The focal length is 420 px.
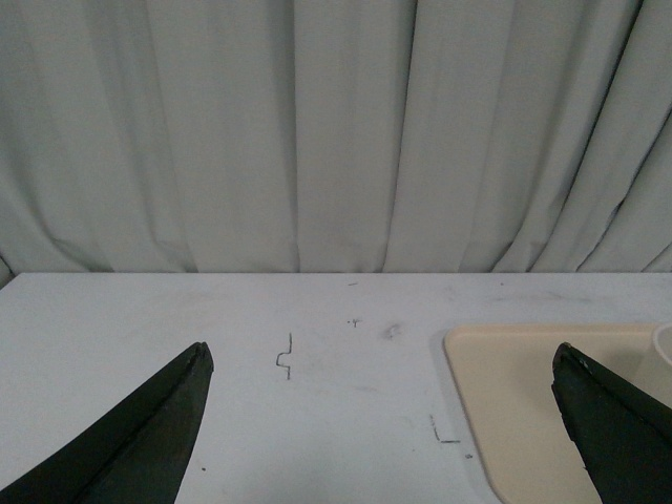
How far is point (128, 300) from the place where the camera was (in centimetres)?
54.0

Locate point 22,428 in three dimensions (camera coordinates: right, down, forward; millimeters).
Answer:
(-283, 154, 376)

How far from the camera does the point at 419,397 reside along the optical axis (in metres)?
0.41

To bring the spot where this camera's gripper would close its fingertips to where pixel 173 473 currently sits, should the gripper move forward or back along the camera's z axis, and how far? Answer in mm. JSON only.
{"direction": "back", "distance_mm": 19}

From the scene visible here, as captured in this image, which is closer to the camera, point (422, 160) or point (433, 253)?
point (422, 160)

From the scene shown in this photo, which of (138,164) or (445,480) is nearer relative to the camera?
(445,480)

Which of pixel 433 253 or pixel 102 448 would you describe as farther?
pixel 433 253

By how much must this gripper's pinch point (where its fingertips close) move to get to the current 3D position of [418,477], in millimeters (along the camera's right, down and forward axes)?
(60, 160, 243)

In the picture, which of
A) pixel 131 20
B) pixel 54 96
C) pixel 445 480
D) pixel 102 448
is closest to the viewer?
pixel 102 448

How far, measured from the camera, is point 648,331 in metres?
0.51

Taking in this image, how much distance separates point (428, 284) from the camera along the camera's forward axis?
1.924ft

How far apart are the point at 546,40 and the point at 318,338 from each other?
15.95 inches

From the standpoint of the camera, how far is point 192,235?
54.7cm

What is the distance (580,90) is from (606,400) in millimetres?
483

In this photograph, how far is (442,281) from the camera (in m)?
0.59

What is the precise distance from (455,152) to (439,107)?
0.192 feet

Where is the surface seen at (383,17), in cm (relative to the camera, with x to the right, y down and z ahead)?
(4.7, -23.3, 40.3)

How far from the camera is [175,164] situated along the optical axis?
483 millimetres

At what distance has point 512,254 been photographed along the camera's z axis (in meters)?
0.59

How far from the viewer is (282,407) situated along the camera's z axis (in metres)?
0.40

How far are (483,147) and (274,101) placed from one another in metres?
0.24

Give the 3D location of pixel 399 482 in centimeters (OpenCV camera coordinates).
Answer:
(5.2, 18.3, 34.0)

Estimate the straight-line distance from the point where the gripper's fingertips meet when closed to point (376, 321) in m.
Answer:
0.42

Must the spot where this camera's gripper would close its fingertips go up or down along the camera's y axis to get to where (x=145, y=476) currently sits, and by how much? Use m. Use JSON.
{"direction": "down", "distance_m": 0.017}

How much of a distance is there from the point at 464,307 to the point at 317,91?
320 millimetres

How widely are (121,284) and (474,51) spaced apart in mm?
521

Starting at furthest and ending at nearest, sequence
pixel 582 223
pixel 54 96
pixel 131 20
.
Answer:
pixel 582 223
pixel 54 96
pixel 131 20
